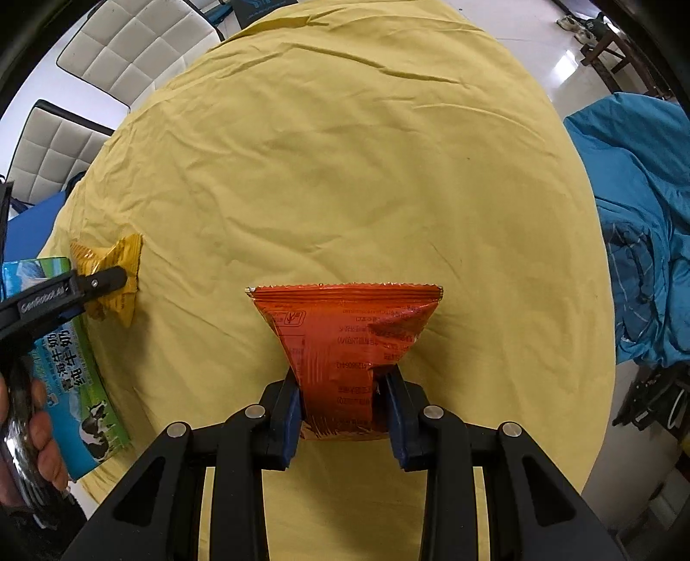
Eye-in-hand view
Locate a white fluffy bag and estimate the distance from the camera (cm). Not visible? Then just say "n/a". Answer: n/a
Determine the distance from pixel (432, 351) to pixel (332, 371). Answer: 7.5 cm.
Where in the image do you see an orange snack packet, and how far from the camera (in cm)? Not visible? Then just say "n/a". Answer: (349, 340), 8.2 cm
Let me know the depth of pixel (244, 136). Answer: 14.3 cm.
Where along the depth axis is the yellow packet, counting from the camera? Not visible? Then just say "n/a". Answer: 17.0 cm.
